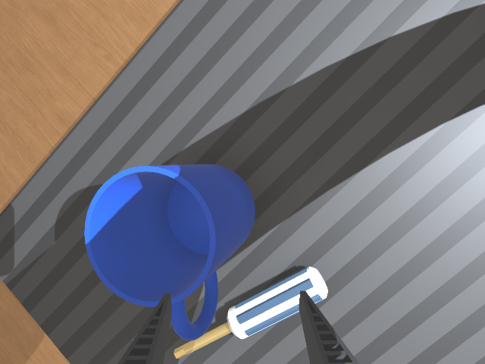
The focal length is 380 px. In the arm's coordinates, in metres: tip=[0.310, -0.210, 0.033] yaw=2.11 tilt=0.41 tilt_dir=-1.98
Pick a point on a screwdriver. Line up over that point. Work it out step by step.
Screwdriver: at (263, 309)
Spot straight below the gripper: (272, 245)
Gap right in the picture ≈ -0.003 m
Gap up in the picture ≈ -0.042 m
Picture right, in the arm's axes = (cos(yaw), sin(yaw)) = (cos(2.11), sin(2.11)) = (-0.513, 0.858)
Picture up, in the arm's axes = (-sin(yaw), cos(yaw)) = (-0.858, -0.513)
Move = gap right * picture right + gap up * picture up = -0.003 * (-0.513, 0.858) + (-0.042) * (-0.858, -0.513) = (0.038, 0.019) m
Goal = tip + move = (0.310, -0.210) + (0.038, 0.019) = (0.348, -0.191) m
Length of the move = sqrt(0.038^2 + 0.019^2) = 0.042 m
Lined up already (within 0.02 m)? 0.042 >= 0.02, so no
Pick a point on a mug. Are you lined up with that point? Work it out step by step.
Mug: at (168, 235)
Spot straight below the gripper: (272, 245)
Gap right in the picture ≈ -0.081 m
Gap up in the picture ≈ 0.007 m
Picture right, in the arm's axes = (cos(yaw), sin(yaw)) = (cos(2.11), sin(2.11)) = (-0.513, 0.858)
Picture up, in the arm's axes = (-sin(yaw), cos(yaw)) = (-0.858, -0.513)
Move = gap right * picture right + gap up * picture up = -0.081 * (-0.513, 0.858) + 0.007 * (-0.858, -0.513) = (0.036, -0.073) m
Goal = tip + move = (0.310, -0.210) + (0.036, -0.073) = (0.346, -0.283) m
Length of the move = sqrt(0.036^2 + (-0.073)^2) = 0.081 m
Lined up (within 0.02 m)? 0.081 >= 0.02, so no
